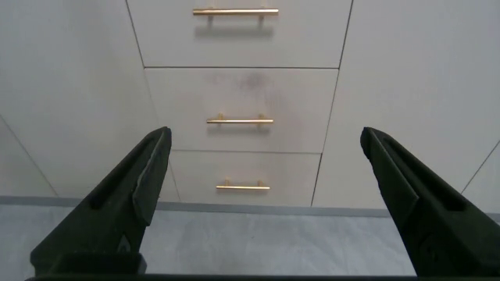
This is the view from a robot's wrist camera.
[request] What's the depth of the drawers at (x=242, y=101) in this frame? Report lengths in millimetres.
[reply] Roughly 580 millimetres.
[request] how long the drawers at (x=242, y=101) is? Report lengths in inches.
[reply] around 15.7 inches
